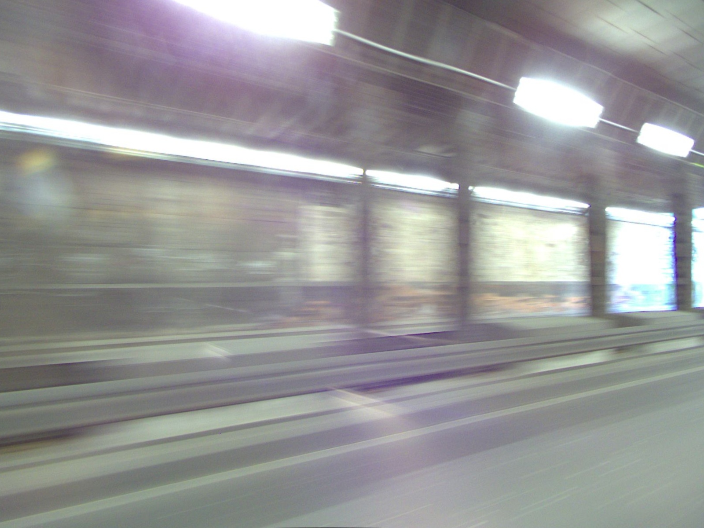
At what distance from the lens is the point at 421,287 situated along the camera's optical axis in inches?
545

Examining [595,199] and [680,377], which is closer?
[680,377]

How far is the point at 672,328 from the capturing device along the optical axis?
8.68 m

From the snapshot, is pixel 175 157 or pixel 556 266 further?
pixel 556 266

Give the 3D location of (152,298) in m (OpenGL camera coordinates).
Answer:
(-4.44, -0.74, -9.42)

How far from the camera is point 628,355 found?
25.3ft

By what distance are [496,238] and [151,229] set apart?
1175cm

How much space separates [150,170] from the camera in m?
9.51

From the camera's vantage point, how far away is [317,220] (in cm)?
1190

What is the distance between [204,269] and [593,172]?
8274 millimetres

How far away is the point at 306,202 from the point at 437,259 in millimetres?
5086

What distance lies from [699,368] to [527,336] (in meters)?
3.72

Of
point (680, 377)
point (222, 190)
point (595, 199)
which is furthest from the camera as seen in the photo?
point (222, 190)

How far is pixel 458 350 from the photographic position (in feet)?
17.6

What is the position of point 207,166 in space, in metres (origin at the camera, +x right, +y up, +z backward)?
(-3.47, 2.24, -10.22)

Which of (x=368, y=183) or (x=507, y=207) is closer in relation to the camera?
(x=368, y=183)

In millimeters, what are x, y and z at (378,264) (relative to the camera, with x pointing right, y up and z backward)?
(310, -7, -5211)

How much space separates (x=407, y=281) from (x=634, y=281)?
1394cm

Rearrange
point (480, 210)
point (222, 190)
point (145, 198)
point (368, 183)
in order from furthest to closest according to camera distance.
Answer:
point (222, 190)
point (145, 198)
point (480, 210)
point (368, 183)

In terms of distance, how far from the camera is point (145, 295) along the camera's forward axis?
933 centimetres

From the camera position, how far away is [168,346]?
29.2ft

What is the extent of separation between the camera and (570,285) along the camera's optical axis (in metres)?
18.3

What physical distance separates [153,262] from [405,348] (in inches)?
244
